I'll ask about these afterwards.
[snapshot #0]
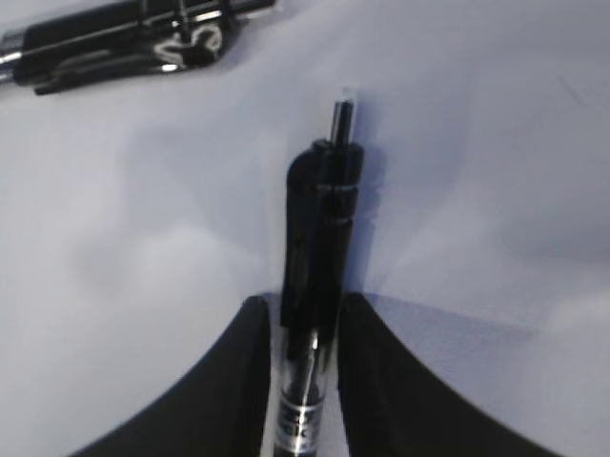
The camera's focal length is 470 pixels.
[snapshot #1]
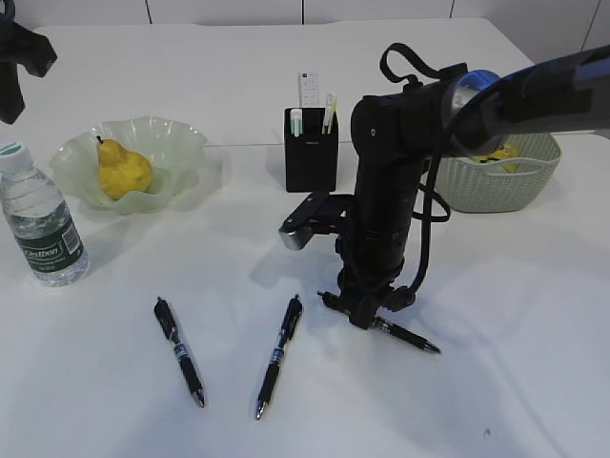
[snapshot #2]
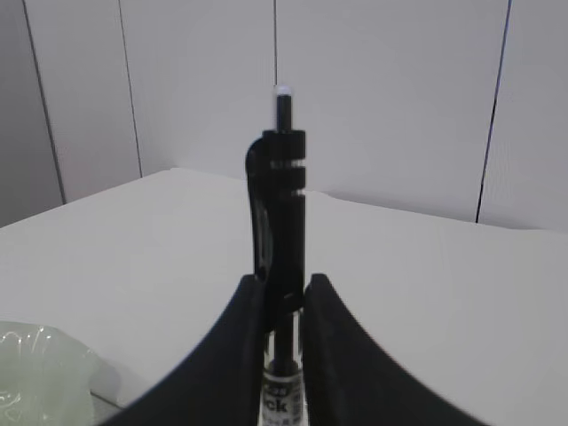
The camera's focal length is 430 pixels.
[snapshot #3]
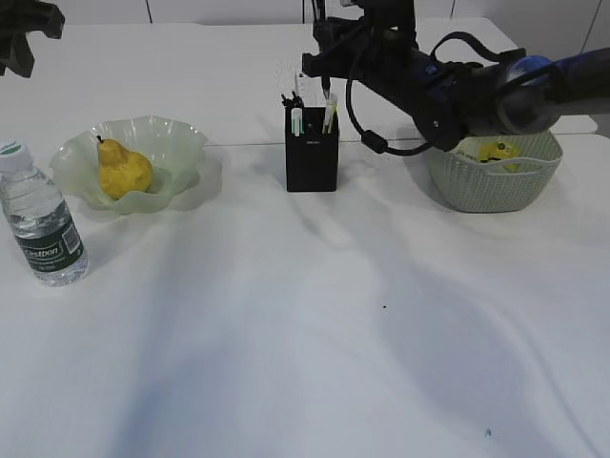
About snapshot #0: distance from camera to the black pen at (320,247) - 4 in.
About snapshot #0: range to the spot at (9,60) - 4 in.
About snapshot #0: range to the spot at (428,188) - 4 in.
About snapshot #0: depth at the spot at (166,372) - 5 in.
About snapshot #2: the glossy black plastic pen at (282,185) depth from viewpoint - 4 in.
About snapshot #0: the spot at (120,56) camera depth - 4 in.
